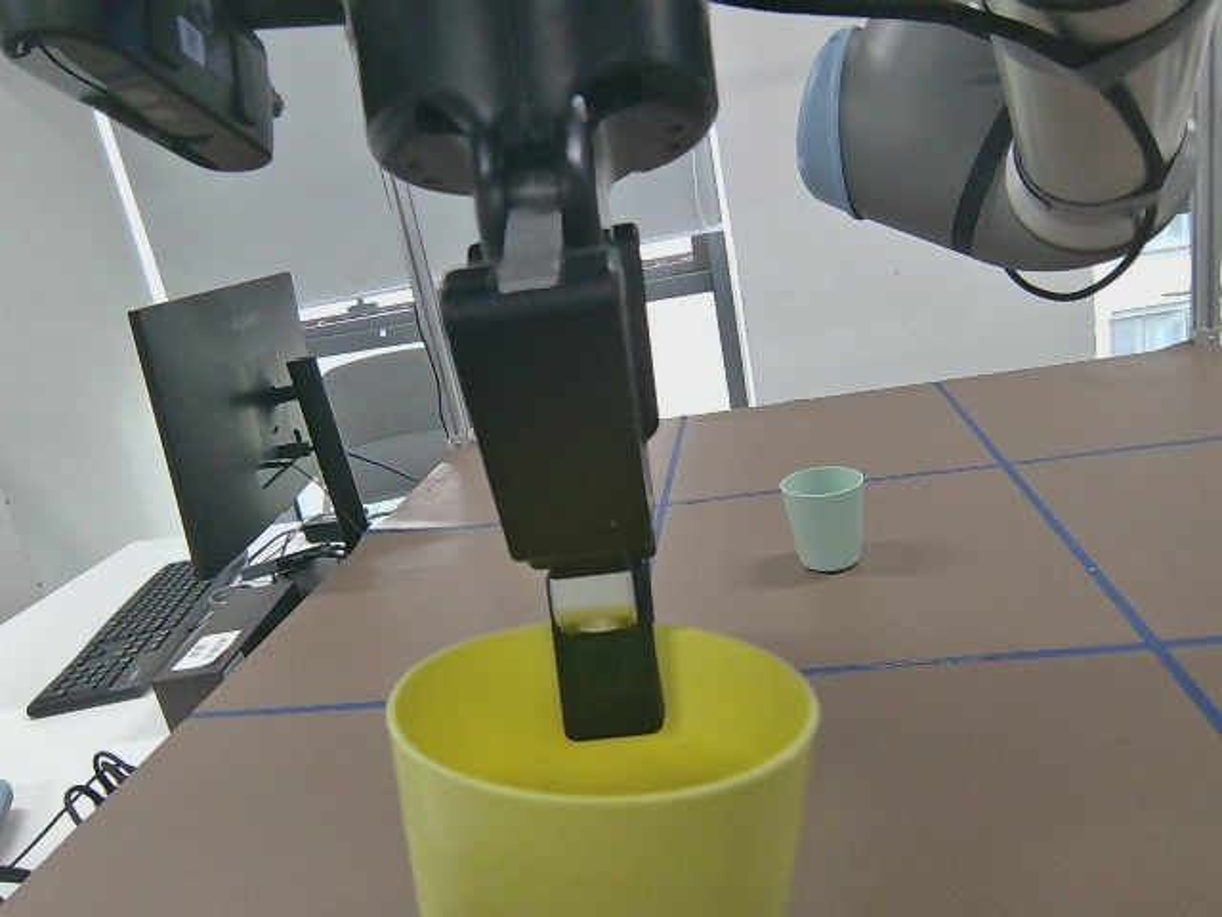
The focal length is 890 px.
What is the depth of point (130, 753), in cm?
94.9
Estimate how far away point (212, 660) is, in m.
0.988
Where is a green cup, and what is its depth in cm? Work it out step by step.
Location: (825, 497)
Edge pixels: (822, 467), (822, 570)
Span in the image = 570 - 467 = 103 px
True span: about 10.3 cm
Distance = focal length * true span / span in the image = 890 * 10.3 / 103 = 89.0 cm
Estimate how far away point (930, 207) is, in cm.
46.1
